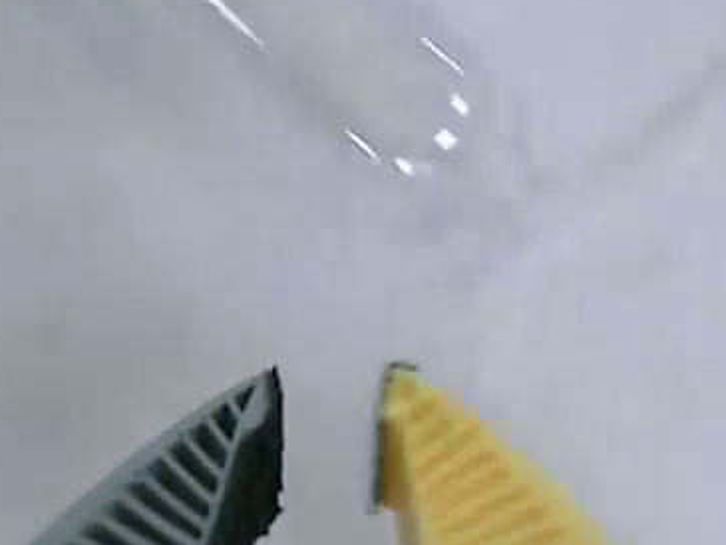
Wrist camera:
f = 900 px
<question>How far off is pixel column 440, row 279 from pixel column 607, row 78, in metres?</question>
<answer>0.059 metres.</answer>
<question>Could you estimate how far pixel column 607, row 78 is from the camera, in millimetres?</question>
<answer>201 millimetres.</answer>
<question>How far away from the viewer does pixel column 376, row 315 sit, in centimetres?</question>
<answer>21.8 centimetres.</answer>
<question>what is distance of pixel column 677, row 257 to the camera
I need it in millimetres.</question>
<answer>207 millimetres.</answer>
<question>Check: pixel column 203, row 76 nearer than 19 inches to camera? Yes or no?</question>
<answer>Yes.</answer>
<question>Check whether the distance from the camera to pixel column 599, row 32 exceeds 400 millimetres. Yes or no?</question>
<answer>No.</answer>
